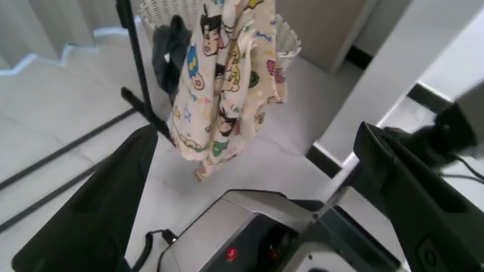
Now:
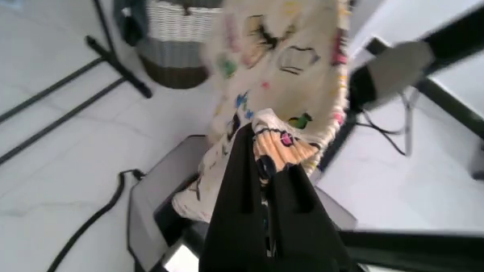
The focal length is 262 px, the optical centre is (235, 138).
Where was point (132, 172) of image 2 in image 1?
[162, 233]
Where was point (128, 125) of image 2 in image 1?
[158, 177]
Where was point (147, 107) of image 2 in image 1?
[177, 158]
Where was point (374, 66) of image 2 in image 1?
[467, 103]
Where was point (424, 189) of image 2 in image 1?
out of view
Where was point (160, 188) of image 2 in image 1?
[195, 254]
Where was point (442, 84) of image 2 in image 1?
out of view
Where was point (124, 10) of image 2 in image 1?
[166, 56]
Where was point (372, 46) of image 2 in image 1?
[414, 92]
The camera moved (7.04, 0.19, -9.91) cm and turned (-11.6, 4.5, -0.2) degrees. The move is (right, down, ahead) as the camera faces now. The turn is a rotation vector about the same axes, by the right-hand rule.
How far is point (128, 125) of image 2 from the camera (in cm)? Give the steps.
Same point in image 1: (158, 177)
Lens distortion: small
With the camera's turn undone = (158, 177) rotated by (11.6, -4.5, 0.2) degrees = (136, 124)
Parallax in x = 136 − 128 = 8 px, too small to triangulate
Depth ≈ 105.9 cm
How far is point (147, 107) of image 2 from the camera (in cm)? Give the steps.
Same point in image 1: (177, 158)
Lens distortion: small
With the camera's turn undone = (177, 158) rotated by (11.6, -4.5, 0.2) degrees = (155, 104)
Parallax in x = 155 − 147 = 8 px, too small to triangulate
Depth ≈ 110.6 cm
